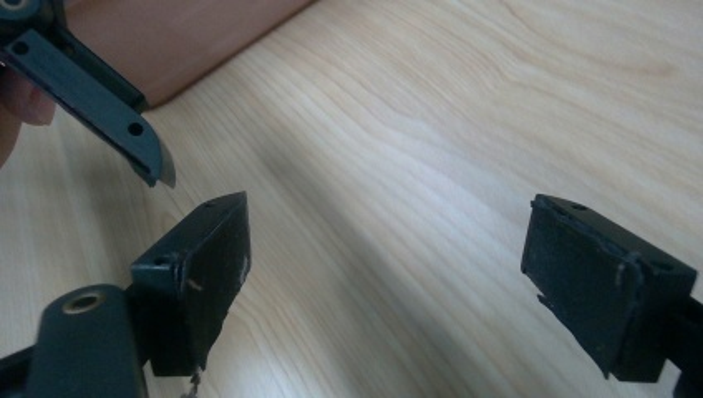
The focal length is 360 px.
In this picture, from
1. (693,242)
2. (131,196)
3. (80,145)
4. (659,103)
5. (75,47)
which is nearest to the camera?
(75,47)

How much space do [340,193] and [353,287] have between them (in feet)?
0.151

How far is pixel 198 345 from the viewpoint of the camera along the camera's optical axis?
66 mm

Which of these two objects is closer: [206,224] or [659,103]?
[206,224]

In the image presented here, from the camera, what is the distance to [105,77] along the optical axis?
0.307ft

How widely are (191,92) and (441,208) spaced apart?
0.182 m

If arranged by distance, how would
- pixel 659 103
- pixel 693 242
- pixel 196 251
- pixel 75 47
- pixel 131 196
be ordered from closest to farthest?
pixel 196 251 → pixel 75 47 → pixel 693 242 → pixel 659 103 → pixel 131 196

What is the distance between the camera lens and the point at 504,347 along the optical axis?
12.2 cm

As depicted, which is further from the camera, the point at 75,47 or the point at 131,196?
the point at 131,196

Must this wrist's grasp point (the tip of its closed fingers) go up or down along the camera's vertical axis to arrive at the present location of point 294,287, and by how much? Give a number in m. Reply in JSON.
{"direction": "down", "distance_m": 0.031}

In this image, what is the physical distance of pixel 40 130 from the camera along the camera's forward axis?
10.02 inches

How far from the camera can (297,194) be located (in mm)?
175

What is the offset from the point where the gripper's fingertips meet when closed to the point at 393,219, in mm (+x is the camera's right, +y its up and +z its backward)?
(10, -3, -44)

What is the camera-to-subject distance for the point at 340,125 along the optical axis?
192mm

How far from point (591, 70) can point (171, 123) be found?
23.5 centimetres

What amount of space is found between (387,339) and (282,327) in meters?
0.042

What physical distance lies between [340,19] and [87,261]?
0.207 m

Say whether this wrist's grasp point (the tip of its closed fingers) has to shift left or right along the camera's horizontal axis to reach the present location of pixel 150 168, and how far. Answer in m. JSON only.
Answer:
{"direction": "left", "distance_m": 0.056}

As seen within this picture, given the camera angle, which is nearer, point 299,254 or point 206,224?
point 206,224

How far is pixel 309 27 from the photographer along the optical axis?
243 millimetres

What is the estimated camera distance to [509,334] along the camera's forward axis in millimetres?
124

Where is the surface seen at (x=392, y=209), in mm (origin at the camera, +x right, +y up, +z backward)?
(18, -5, -159)

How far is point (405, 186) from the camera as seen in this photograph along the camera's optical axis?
163 millimetres

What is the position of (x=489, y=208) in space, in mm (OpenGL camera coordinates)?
(57, -4, -149)

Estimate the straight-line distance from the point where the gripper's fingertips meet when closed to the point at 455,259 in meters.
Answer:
0.047

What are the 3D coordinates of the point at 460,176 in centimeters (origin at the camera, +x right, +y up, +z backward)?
(4.8, 1.0, -15.9)

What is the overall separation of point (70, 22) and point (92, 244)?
0.370ft
